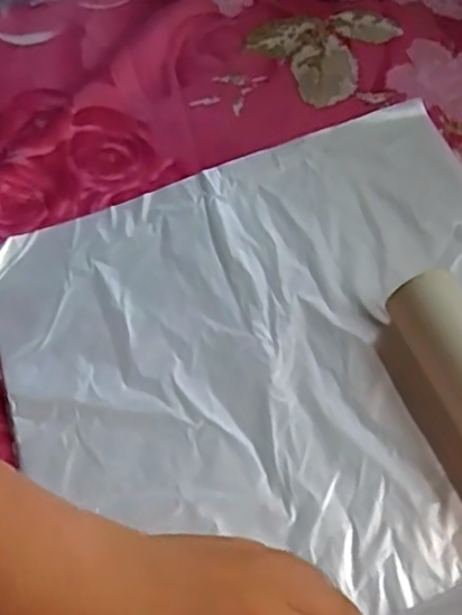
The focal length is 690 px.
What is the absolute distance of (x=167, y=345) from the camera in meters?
0.379

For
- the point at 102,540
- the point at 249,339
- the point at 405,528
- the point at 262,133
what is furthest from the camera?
the point at 262,133

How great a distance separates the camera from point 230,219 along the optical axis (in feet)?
1.388

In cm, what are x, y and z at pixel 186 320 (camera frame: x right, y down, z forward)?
(-2.5, 0.7, 38.5)

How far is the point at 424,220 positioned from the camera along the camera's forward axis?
1.363ft

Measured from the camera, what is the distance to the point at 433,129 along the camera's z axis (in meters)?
0.443

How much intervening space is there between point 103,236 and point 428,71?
0.842ft

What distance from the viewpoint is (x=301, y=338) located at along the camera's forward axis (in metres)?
0.382

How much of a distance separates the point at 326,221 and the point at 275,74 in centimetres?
13.3

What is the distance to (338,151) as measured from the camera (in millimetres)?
443

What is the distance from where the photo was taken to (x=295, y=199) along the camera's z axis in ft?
1.391

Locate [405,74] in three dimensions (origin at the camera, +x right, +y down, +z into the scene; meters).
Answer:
(0.123, -0.164, 0.475)

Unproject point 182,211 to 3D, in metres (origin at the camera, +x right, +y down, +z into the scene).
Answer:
(-0.030, -0.060, 0.421)

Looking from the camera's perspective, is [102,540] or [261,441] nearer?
[102,540]

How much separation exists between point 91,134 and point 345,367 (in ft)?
0.769

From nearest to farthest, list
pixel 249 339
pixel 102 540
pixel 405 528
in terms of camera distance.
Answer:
pixel 102 540
pixel 405 528
pixel 249 339

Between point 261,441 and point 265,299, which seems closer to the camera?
point 261,441

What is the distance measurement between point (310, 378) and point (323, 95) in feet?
0.698

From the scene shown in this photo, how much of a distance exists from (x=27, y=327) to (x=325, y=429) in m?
0.173

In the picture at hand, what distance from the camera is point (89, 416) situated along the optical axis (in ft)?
1.196

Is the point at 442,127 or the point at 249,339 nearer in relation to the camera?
the point at 249,339

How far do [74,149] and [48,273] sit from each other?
0.102 metres

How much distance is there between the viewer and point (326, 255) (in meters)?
0.406
